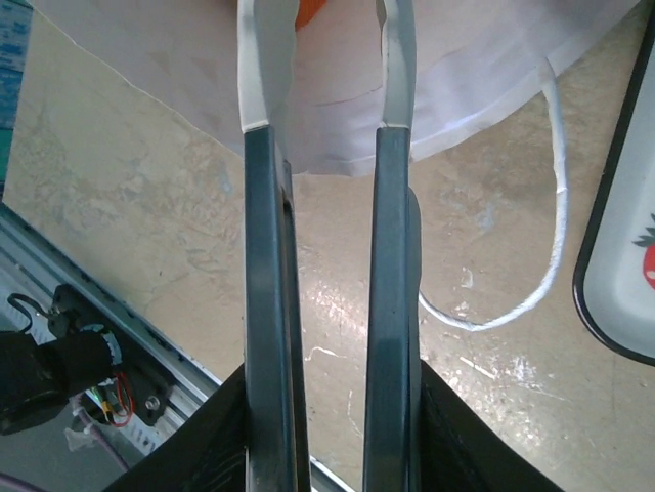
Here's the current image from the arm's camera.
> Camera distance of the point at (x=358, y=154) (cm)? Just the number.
30.4
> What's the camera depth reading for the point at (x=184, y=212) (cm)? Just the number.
38.9
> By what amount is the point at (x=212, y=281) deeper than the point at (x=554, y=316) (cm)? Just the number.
12.2
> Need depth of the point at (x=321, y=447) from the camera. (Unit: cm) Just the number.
35.3
